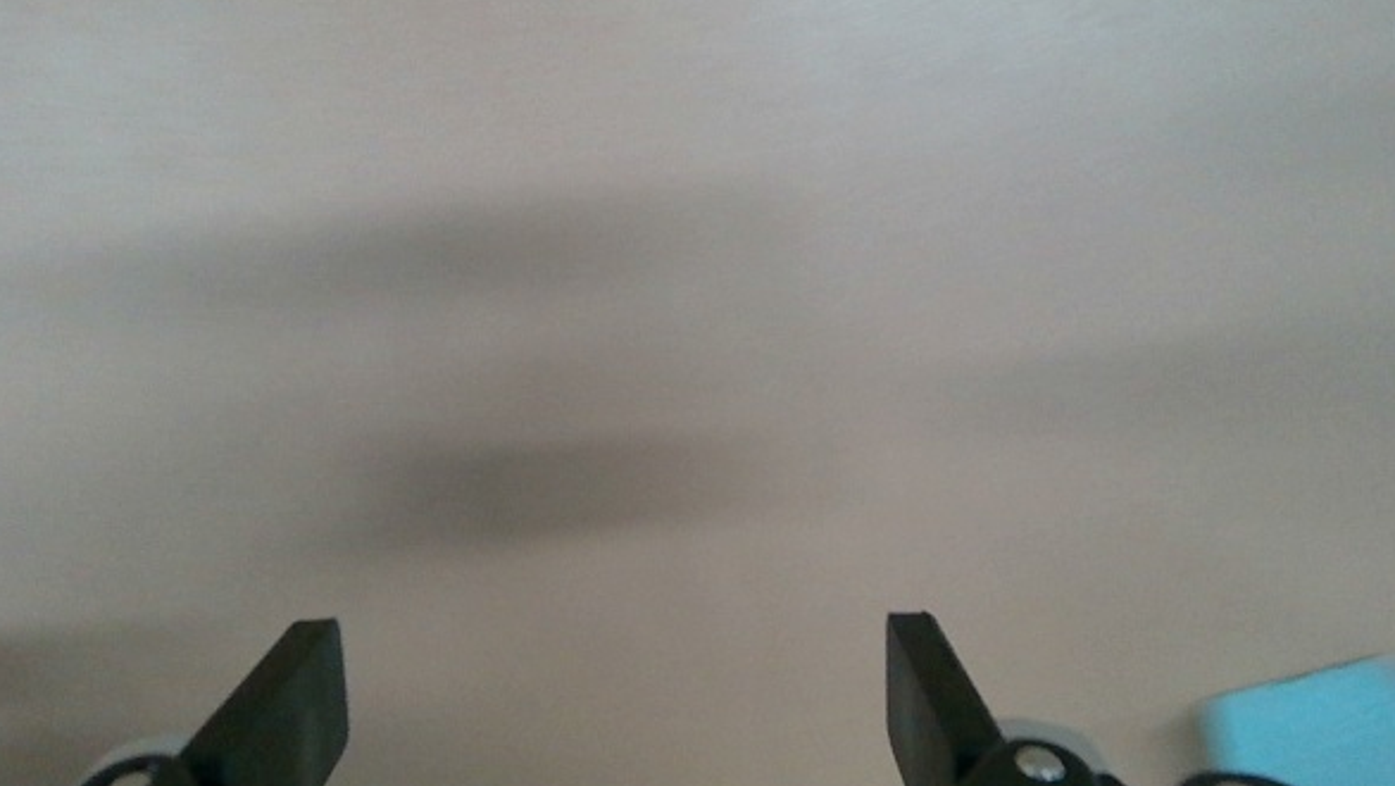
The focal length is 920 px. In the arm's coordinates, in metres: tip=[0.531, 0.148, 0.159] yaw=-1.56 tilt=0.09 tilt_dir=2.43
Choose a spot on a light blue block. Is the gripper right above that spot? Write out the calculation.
Light blue block: pixel (1317, 718)
Where the gripper would land: (670, 379)
Offset right in the picture ≈ 0.229 m
Offset up in the picture ≈ -0.122 m
Picture right, in the arm's axes = (cos(yaw), sin(yaw)) = (cos(-1.56), sin(-1.56)) = (0.011, -1.000)
Picture up, in the arm's axes = (-sin(yaw), cos(yaw)) = (1.000, 0.011)
Move = offset right × picture right + offset up × picture up = 0.229 × (0.011, -1.000) + (-0.122) × (1.000, 0.011) = (-0.119, -0.230) m
Target = tip + move = (0.531, 0.148) + (-0.119, -0.230) = (0.412, -0.082) m
Length of the move = √((-0.119)² + (-0.230)²) = 0.259 m
Lined up (within 0.02 m)? 0.259 ≥ 0.02, so no
